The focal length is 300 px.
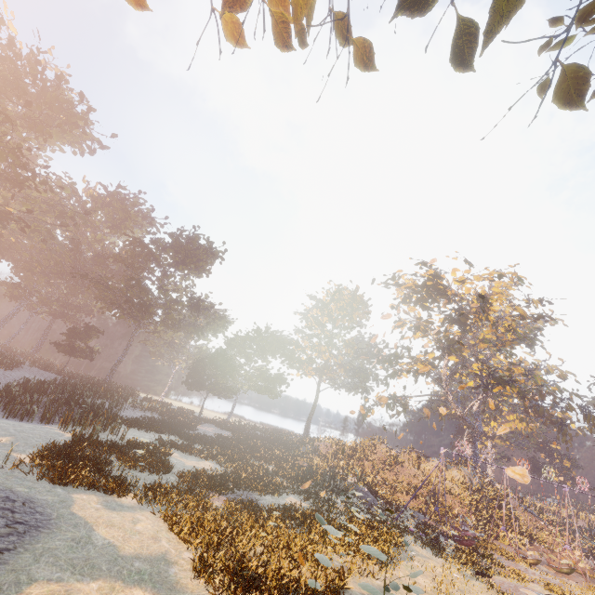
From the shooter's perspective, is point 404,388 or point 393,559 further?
point 393,559

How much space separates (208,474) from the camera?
637 inches

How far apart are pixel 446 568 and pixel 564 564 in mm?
25336

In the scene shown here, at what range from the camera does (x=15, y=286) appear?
155 feet

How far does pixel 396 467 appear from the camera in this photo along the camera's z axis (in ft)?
121

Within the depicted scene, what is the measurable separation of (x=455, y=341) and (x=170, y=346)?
44.2 meters

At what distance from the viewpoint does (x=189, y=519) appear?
33.8 feet

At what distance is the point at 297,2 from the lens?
3.73 meters

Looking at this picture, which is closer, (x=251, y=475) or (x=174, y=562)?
(x=174, y=562)

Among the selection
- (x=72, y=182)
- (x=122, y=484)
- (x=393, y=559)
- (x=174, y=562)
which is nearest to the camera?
(x=174, y=562)

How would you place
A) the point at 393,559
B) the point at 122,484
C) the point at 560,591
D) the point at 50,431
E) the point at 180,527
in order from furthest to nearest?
1. the point at 560,591
2. the point at 50,431
3. the point at 393,559
4. the point at 122,484
5. the point at 180,527

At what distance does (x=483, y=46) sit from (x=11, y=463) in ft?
55.7

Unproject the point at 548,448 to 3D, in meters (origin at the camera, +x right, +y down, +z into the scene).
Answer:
(52.22, 31.37, 61.78)

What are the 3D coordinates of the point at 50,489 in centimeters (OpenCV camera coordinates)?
(-816, 635, 984)

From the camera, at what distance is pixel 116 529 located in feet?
28.6

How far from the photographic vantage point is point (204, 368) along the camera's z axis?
1460 inches

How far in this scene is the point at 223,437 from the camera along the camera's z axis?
1160 inches

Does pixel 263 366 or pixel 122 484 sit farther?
pixel 263 366

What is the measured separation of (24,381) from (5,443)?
18.4 meters

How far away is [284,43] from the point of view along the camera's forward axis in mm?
4020

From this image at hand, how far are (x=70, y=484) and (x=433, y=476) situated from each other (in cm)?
3452

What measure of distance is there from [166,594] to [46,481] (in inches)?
266

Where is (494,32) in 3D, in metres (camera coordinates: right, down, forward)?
(2.08, -2.80, 3.14)
